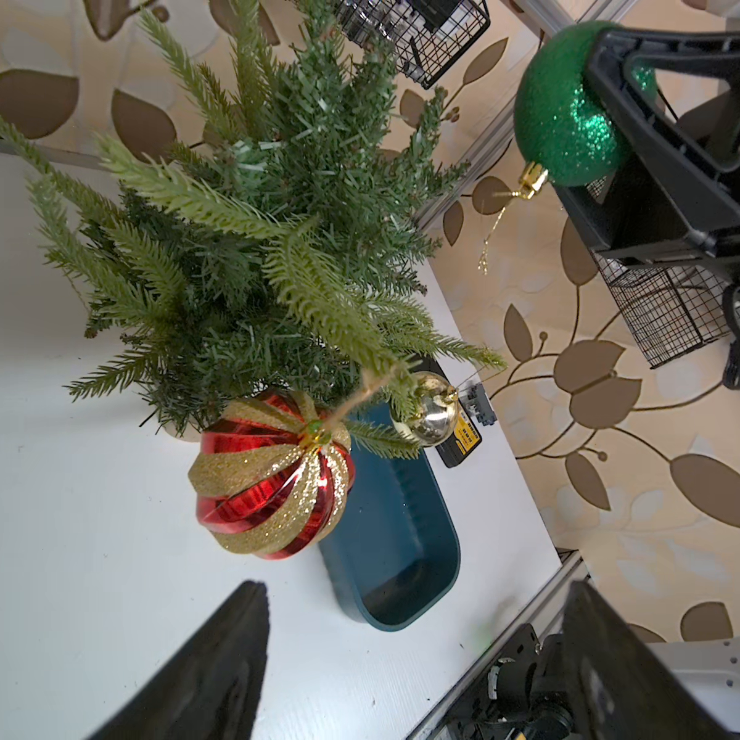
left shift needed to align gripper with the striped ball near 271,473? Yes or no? Yes.
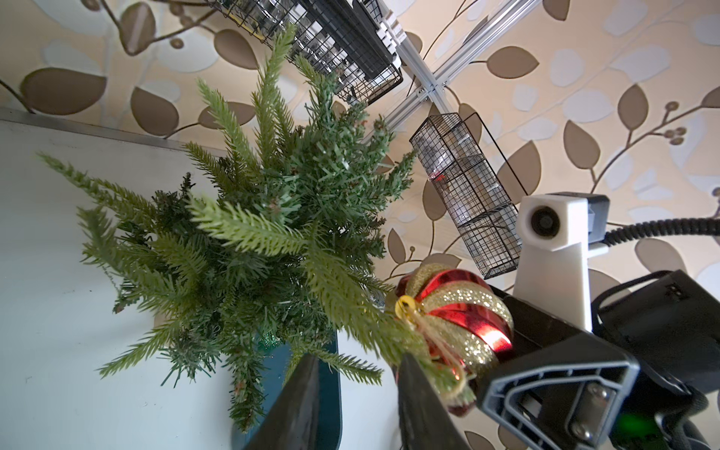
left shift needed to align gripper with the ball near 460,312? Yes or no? No.
